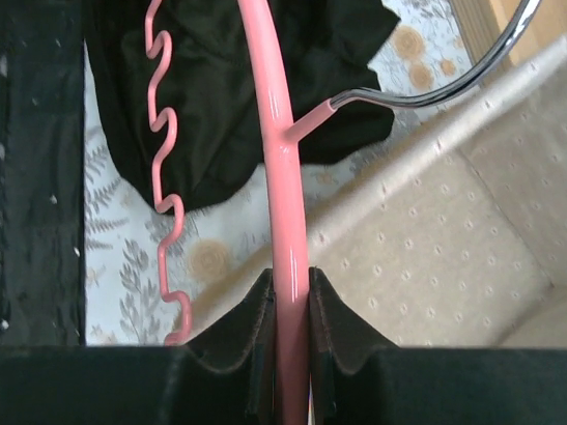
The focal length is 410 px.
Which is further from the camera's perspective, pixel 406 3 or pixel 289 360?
pixel 406 3

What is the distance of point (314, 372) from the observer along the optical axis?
0.317 feet

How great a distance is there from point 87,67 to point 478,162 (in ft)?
1.308

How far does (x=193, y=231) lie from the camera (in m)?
0.389

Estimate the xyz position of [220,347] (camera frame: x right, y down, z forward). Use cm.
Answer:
(-1.2, 2.6, 7.7)

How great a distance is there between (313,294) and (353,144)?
0.311 metres

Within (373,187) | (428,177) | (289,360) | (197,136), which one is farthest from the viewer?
(428,177)

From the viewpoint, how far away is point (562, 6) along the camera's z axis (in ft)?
1.663

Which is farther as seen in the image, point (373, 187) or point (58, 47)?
point (58, 47)

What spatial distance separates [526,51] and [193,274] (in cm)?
46.9

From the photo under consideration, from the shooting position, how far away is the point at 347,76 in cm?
37.9

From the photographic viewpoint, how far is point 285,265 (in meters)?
0.119

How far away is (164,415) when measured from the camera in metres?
0.034

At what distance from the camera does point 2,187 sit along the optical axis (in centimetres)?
36.2

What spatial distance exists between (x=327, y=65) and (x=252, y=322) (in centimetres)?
31.9

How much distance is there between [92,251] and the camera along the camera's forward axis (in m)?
0.370

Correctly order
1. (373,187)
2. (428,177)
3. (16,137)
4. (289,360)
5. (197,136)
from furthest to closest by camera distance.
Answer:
(428,177), (16,137), (197,136), (373,187), (289,360)

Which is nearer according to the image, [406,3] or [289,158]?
[289,158]

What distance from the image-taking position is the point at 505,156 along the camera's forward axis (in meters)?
0.386

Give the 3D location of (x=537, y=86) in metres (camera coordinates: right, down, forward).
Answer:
(0.197, -0.098, 0.309)

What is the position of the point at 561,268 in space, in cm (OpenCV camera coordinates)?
(29.5, 6.0, 41.7)

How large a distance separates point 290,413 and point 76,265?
319mm

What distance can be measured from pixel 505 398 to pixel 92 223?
391 mm
